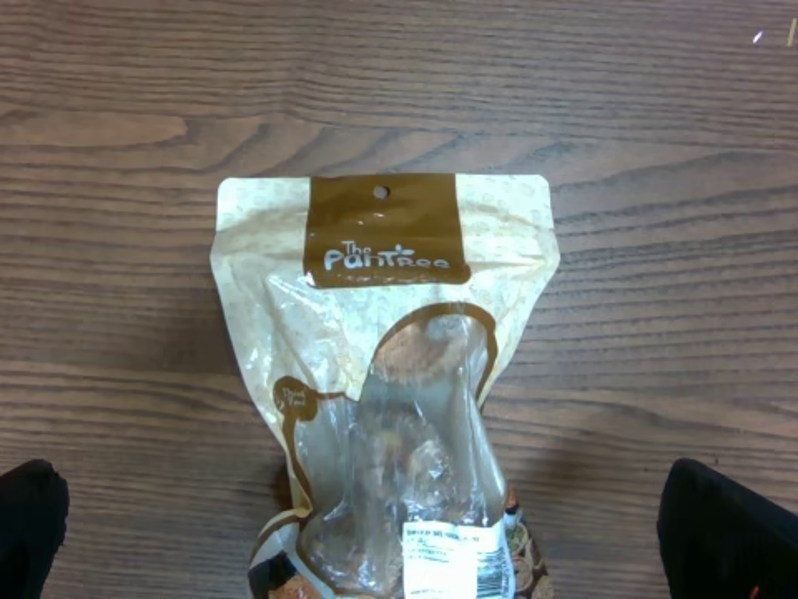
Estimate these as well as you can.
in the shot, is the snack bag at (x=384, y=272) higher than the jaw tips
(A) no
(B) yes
B
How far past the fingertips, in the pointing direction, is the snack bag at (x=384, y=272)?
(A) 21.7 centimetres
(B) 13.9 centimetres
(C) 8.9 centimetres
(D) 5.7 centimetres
B
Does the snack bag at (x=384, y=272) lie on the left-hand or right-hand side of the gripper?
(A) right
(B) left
A
